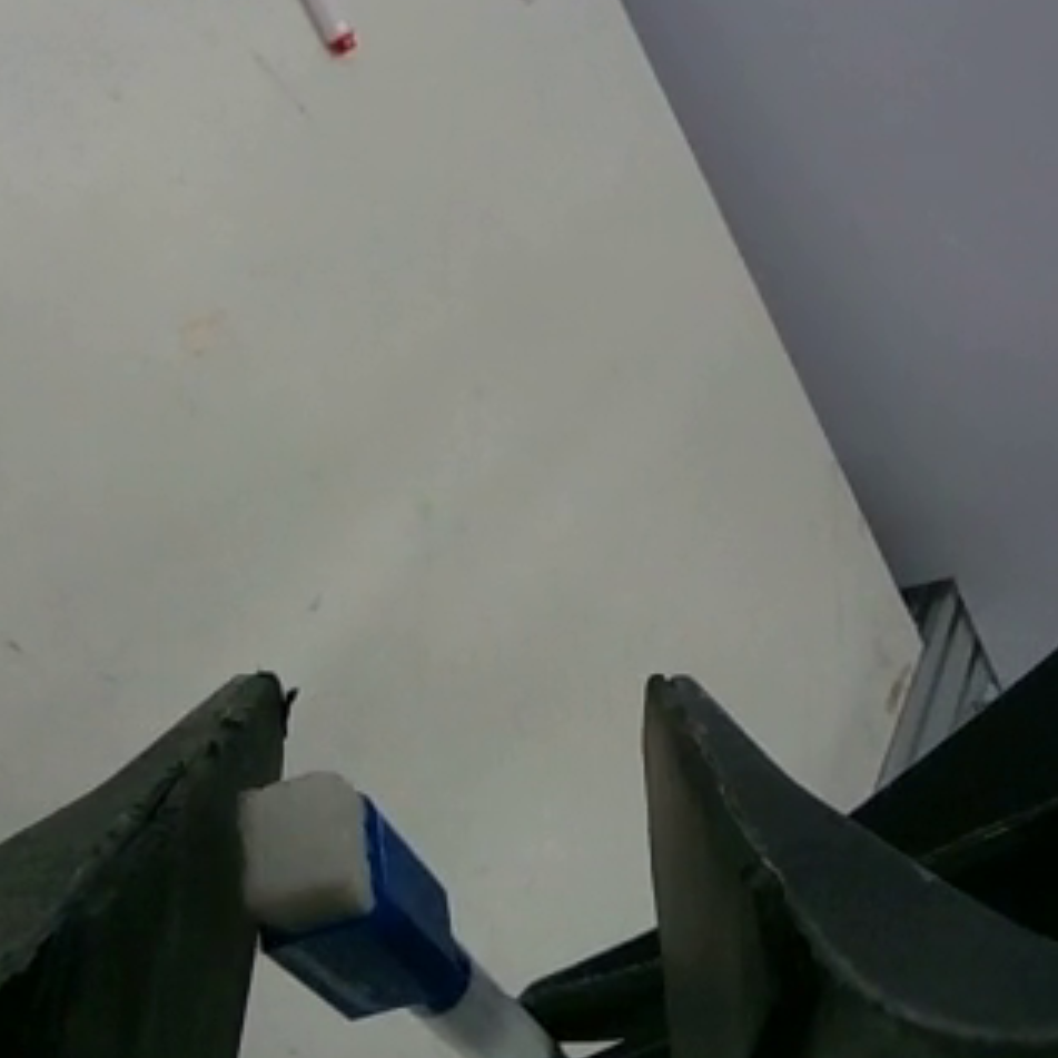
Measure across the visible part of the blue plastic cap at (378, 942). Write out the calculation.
True size ≈ 1.5 cm
Opposite edges: (334, 1003), (430, 874)
Size in pixels = √((430 − 334)² + (1003 − 874)²) = 161 px
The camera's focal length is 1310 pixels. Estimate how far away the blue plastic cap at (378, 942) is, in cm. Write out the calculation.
Depth = focal length × true size / size in pixels = 1310 × 1.5 / 161 = 12.2 cm
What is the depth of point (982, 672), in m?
0.808
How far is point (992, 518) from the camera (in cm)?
75.3
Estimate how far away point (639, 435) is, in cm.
56.4
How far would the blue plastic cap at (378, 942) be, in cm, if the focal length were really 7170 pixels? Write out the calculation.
Depth = focal length × true size / size in pixels = 7170 × 1.5 / 161 = 66.8 cm
